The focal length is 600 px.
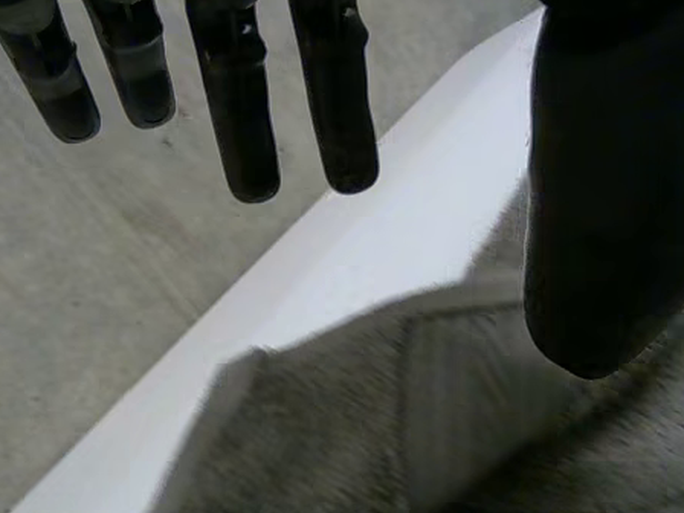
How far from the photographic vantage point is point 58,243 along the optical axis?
0.517m

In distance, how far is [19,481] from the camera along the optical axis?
0.454 meters

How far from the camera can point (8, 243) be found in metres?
0.490

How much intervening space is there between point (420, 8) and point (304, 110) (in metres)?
0.326

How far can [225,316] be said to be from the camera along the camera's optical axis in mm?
549

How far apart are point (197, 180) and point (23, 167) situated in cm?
16.5

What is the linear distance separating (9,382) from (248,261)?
0.840 feet

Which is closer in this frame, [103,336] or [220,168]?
[103,336]

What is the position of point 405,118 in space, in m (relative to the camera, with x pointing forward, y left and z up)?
(0.830, -0.085, 0.187)

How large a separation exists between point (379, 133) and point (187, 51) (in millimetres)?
278

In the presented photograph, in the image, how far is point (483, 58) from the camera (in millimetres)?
875

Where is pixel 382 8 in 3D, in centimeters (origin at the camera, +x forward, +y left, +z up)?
(87.4, -5.7, 35.1)

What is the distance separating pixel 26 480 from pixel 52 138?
29.4 cm

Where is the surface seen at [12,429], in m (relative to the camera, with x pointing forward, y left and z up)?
(0.460, 0.262, -0.138)

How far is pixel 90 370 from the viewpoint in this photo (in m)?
0.509

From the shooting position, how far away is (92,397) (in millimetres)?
504

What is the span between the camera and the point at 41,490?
44.4cm

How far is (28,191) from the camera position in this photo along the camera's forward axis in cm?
51.0

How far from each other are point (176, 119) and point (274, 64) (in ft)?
0.527

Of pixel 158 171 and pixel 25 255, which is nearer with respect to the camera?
pixel 25 255
